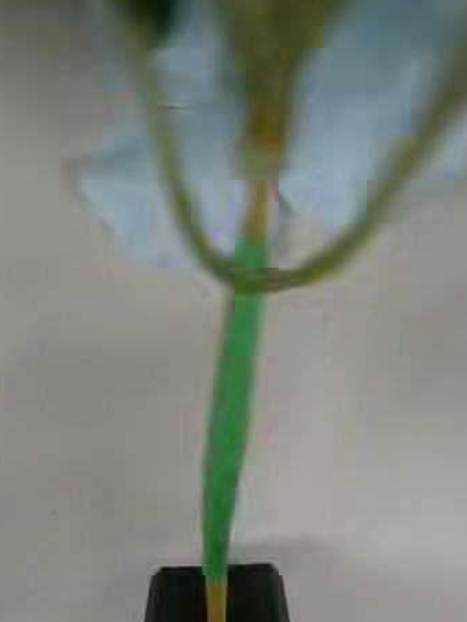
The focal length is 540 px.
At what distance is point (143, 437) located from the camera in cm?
11.3

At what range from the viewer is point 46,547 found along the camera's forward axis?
118 mm

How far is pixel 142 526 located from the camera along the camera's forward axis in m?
0.12

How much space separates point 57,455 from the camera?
113mm
